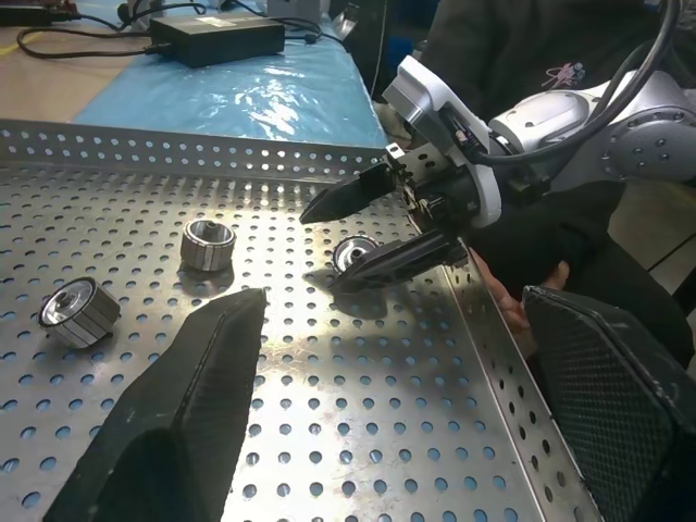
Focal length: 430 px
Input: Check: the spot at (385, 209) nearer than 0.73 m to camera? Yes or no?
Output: Yes
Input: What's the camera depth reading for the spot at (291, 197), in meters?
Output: 0.393 m
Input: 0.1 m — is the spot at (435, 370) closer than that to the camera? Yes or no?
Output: No
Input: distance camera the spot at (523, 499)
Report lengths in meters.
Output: 0.202 m
